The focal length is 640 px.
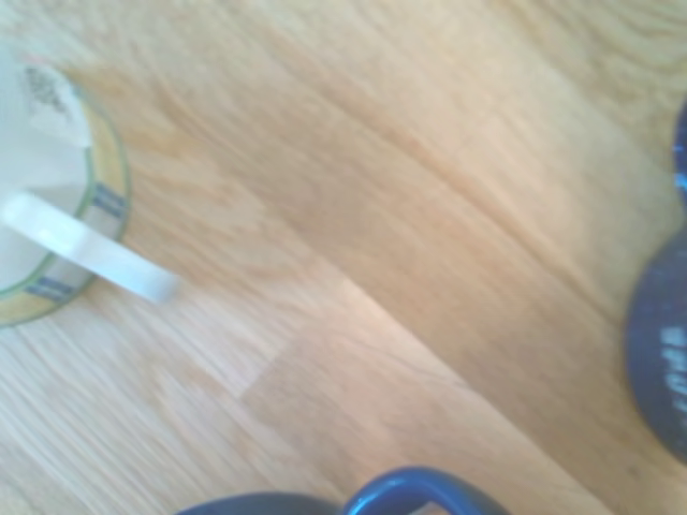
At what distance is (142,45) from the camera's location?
0.201 meters

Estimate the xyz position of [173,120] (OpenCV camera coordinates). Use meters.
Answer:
(-0.055, -0.044, 0.200)

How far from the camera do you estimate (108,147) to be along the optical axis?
185 millimetres

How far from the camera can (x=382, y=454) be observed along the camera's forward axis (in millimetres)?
199

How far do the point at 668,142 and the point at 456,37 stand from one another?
8.2 centimetres

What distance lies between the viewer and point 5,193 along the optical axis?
5.62 inches

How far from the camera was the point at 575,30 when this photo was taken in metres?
0.225

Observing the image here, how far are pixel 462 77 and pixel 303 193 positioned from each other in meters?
0.067

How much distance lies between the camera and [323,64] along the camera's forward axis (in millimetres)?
210

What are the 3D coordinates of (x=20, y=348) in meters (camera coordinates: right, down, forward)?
(-0.095, 0.025, 0.186)

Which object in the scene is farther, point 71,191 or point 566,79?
point 566,79

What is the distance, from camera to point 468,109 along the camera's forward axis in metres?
0.216

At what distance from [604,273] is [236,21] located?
146mm

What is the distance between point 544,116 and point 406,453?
0.121 m

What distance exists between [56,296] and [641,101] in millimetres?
200

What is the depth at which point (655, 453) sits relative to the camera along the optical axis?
212 millimetres

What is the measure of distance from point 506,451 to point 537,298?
0.163 ft

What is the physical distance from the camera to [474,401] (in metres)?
0.205

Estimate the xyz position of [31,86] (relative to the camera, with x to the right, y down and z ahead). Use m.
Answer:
(-0.077, -0.042, 0.156)
